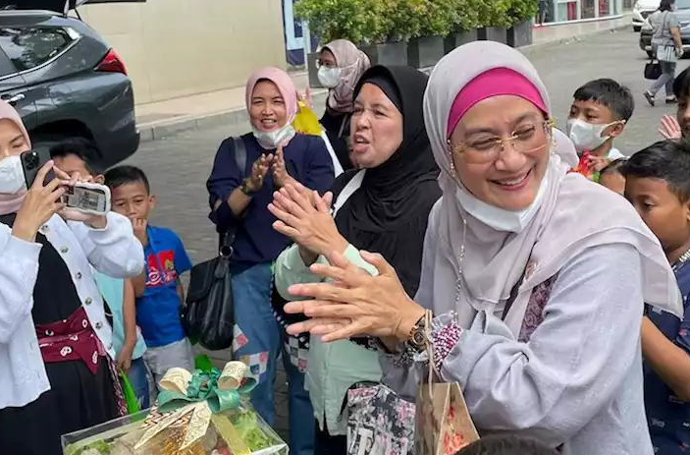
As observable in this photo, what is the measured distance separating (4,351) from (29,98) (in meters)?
4.95

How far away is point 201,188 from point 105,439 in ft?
23.9

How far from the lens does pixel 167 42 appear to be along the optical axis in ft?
49.8

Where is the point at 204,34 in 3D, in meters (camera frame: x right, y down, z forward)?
(-2.53, -3.49, 15.83)

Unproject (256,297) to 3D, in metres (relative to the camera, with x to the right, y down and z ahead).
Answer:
(-0.39, 0.31, 3.95)

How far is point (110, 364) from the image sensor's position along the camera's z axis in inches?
116

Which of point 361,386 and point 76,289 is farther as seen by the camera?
point 76,289

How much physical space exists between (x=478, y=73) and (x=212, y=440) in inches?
41.5

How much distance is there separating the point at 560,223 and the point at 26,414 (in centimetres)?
179

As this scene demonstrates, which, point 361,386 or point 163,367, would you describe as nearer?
point 361,386

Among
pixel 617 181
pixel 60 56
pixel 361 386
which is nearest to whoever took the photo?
pixel 361 386

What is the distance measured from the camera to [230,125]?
13500 mm

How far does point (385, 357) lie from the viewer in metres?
1.93

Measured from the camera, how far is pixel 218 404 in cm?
214

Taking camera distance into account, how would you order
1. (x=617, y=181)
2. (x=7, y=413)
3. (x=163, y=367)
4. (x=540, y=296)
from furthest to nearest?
(x=163, y=367) → (x=617, y=181) → (x=7, y=413) → (x=540, y=296)

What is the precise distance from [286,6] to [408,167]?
613 inches

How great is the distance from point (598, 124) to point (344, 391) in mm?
2222

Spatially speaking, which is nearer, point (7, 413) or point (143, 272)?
point (7, 413)

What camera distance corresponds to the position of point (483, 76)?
5.96 ft

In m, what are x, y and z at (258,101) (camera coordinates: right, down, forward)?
(-0.39, -0.58, 4.01)

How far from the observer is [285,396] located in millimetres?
4732

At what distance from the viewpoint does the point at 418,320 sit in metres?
1.67

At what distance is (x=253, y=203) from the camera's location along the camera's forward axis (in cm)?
391
